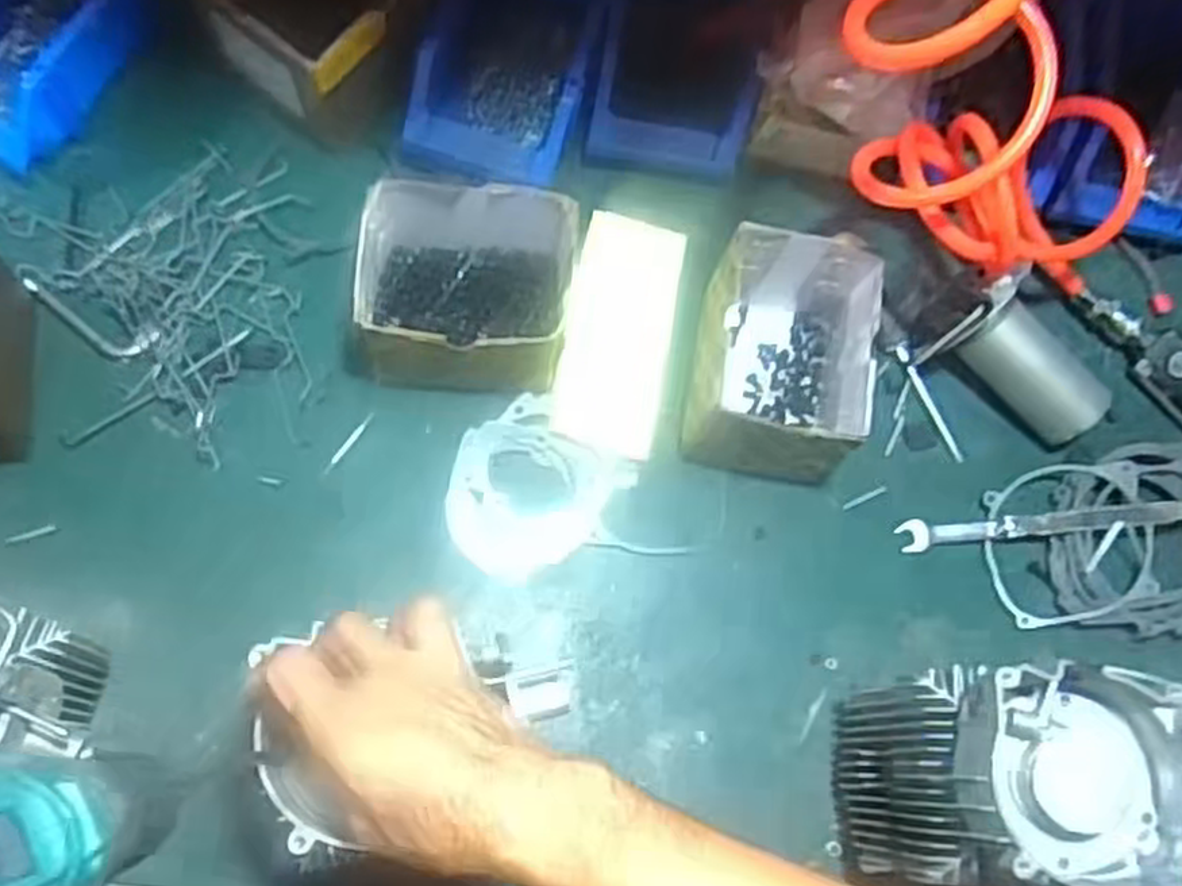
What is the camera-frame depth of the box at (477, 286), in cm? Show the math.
Opposite edges: (351, 284), (570, 284)
Physical size across the line of sight ≈ 15.5 cm
Size in pixels = 570 - 351 = 219 px
Focal length ≈ 1000 px
Depth = focal length × physical size / size in pixels = 1000 × 15.5 / 219 = 70.8 cm
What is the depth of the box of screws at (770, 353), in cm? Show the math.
Opposite edges: (810, 233), (768, 480)
Physical size across the line of sight ≈ 17.7 cm
Size in pixels = √((810 - 768)² + (480 - 233)²) = 251 px
Depth = focal length × physical size / size in pixels = 1000 × 17.7 / 251 = 70.5 cm
